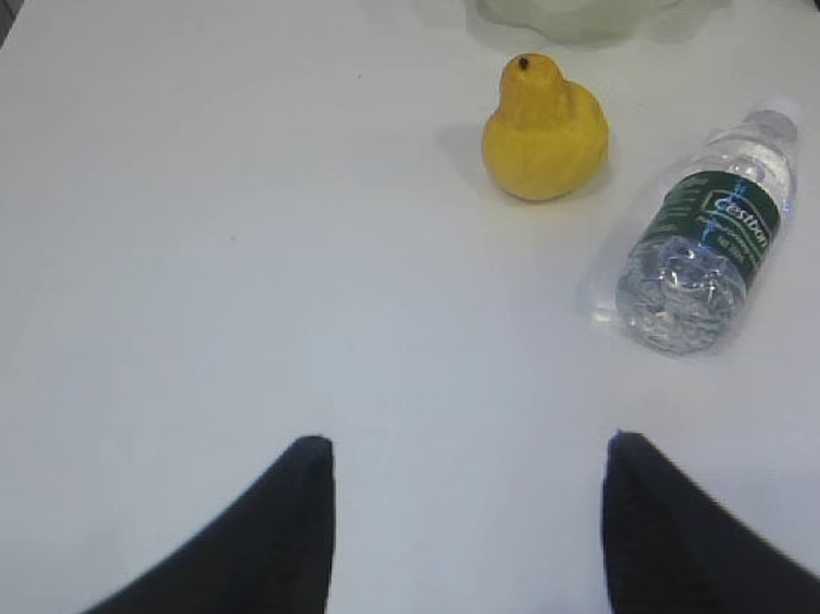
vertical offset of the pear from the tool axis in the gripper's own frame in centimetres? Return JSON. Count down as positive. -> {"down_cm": -1.3}
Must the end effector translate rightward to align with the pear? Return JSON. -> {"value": true}
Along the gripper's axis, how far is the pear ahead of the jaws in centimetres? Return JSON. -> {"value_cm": 31.3}
